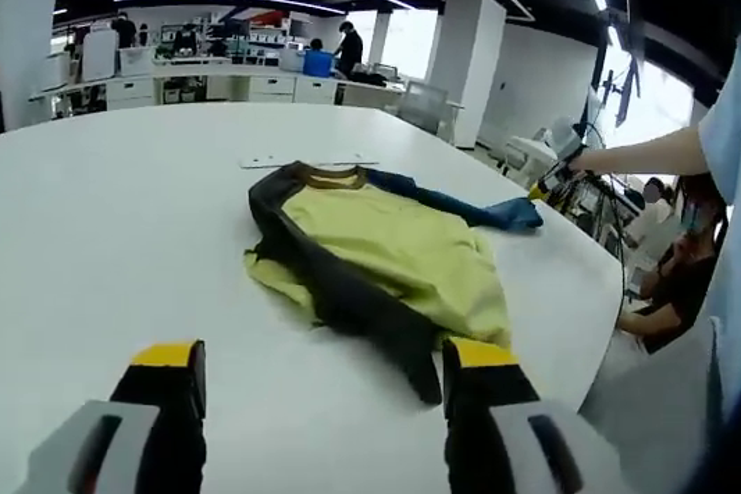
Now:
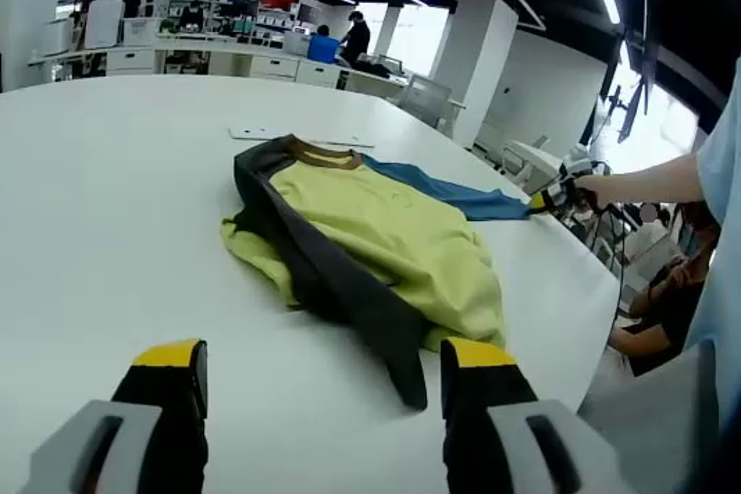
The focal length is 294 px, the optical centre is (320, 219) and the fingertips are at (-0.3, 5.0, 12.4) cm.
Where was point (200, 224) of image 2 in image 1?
[220, 256]
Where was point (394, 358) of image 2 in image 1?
[409, 362]
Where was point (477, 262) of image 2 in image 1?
[480, 268]
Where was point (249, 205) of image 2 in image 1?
[266, 234]
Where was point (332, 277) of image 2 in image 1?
[347, 294]
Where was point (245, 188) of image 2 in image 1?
[261, 219]
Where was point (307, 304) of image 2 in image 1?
[328, 320]
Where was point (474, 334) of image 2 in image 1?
[479, 335]
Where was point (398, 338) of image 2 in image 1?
[411, 344]
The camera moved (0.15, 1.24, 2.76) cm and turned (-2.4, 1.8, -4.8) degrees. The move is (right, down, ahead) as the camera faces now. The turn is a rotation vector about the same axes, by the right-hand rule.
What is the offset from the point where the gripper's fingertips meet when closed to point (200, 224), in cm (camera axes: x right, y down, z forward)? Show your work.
In image 1: (220, 256)
Lens distortion: too large to triangulate
Depth ≈ 27.7 cm
Right of the camera ≈ -12.0 cm
Down from the camera ≈ 0.5 cm
From the fingertips = (right, down, depth) - fingertips = (-12.0, 0.5, 27.7) - (-0.3, 5.0, 12.4) = (-11.7, -4.5, 15.3) cm
Between the fingers? no
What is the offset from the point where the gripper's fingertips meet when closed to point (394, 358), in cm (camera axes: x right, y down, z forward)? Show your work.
In image 1: (409, 362)
Lens distortion: too large to triangulate
Depth ≈ 19.0 cm
Right of the camera ≈ 5.3 cm
Down from the camera ≈ 10.0 cm
From the fingertips = (right, down, depth) - fingertips = (5.3, 10.0, 19.0) - (-0.3, 5.0, 12.4) = (5.6, 5.0, 6.6) cm
Between the fingers? no
